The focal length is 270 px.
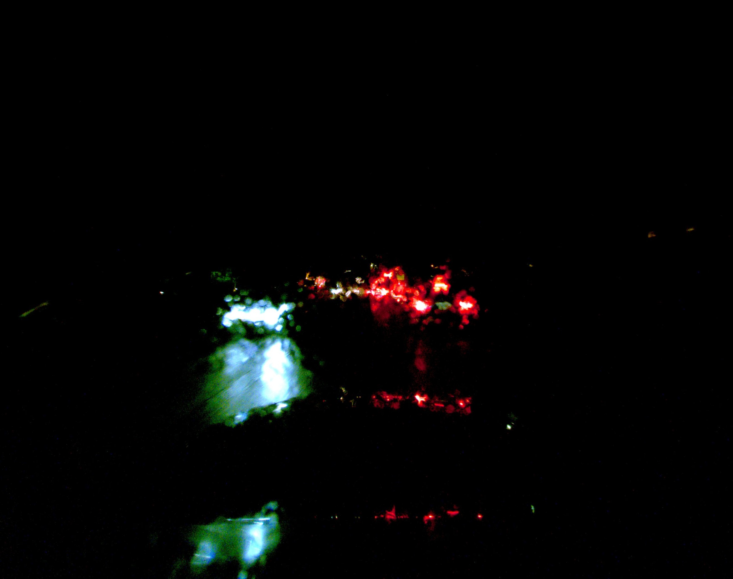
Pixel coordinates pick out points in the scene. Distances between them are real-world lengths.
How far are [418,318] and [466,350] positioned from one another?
281 cm

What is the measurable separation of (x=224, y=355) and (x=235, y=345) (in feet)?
3.87

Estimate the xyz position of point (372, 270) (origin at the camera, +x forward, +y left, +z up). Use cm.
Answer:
(6433, -22, 407)

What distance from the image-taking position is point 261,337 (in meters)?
10.4

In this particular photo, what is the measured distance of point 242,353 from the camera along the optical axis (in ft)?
22.0

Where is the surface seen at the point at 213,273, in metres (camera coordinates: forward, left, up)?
(49.21, 28.36, 2.61)

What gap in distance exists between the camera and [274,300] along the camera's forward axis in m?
12.9

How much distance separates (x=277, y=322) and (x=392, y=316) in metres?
6.13

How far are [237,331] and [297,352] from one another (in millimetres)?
4703

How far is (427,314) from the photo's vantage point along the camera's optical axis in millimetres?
9260

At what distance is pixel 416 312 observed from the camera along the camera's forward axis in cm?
956

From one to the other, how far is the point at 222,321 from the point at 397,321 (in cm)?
865

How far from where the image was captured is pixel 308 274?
5896 cm

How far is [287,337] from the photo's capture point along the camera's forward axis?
8.74m

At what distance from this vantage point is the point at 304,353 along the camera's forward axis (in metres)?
6.82

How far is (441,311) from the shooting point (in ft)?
30.4

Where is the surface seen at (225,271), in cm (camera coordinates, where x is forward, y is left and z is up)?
(5027, 2686, 295)
